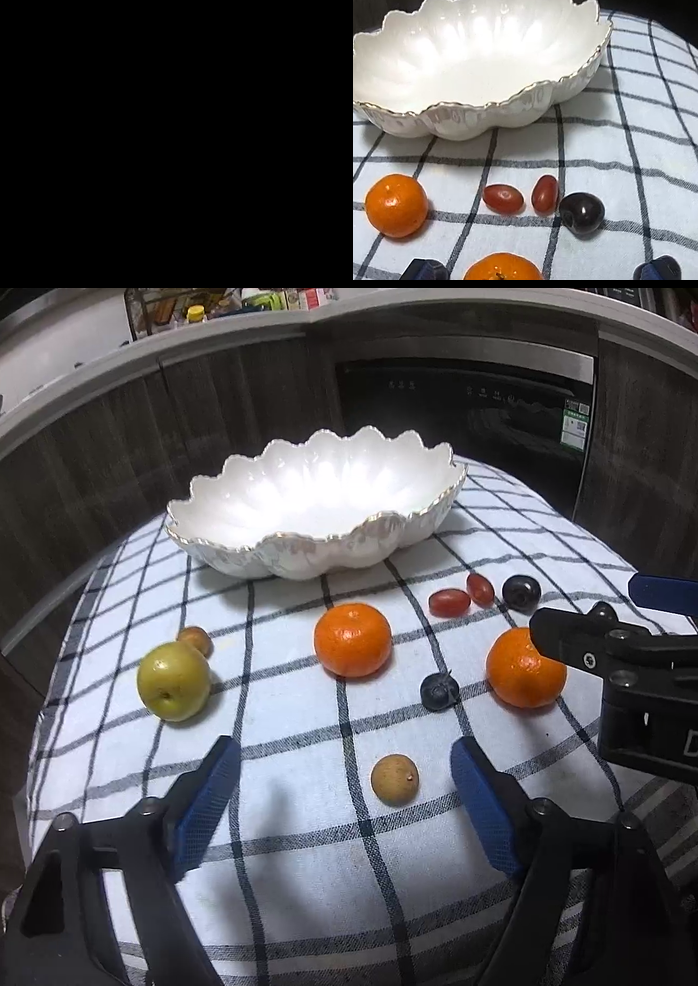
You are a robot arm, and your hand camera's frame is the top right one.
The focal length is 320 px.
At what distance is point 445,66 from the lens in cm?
37.4

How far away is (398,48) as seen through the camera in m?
0.37

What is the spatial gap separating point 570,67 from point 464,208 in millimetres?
184

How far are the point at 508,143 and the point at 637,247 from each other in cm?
13.8

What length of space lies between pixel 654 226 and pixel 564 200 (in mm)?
64

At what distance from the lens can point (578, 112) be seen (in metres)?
0.29

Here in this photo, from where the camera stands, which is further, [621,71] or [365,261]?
[621,71]

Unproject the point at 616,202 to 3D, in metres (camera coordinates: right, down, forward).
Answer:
(0.063, 0.043, 0.214)

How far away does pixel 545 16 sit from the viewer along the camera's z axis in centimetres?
38.1

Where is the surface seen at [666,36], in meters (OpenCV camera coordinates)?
(0.196, -0.150, 0.402)

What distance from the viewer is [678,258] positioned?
0.17 meters

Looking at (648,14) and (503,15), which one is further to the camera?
(648,14)

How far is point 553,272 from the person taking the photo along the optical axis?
0.591ft

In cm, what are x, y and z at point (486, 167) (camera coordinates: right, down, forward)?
(-3.1, 2.2, 25.4)

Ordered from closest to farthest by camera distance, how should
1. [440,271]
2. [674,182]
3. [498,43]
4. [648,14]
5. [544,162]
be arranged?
[440,271] → [674,182] → [544,162] → [498,43] → [648,14]

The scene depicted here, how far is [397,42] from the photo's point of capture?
1.229 feet

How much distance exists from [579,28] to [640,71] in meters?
0.08

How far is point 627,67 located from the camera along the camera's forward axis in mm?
349

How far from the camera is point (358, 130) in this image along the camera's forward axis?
0.31 meters

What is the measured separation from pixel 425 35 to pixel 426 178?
0.23m

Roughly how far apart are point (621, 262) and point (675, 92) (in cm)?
20.2

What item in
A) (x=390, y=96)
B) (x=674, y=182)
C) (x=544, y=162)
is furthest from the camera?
(x=390, y=96)
